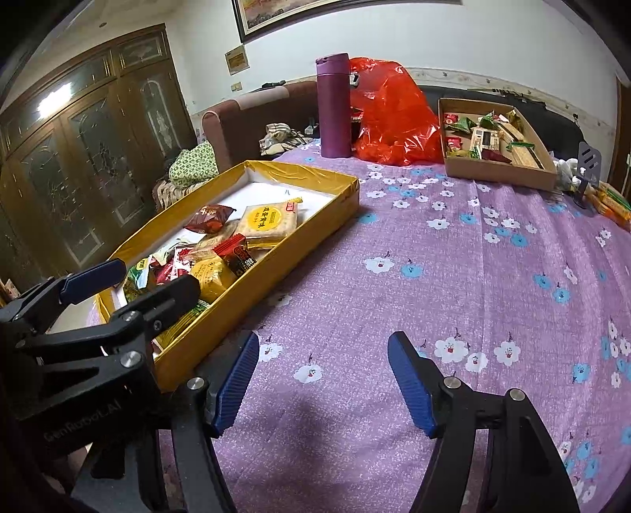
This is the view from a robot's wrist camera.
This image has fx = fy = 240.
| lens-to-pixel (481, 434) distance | 10.6cm. |
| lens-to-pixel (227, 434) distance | 13.1cm. |
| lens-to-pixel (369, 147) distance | 39.2cm. |
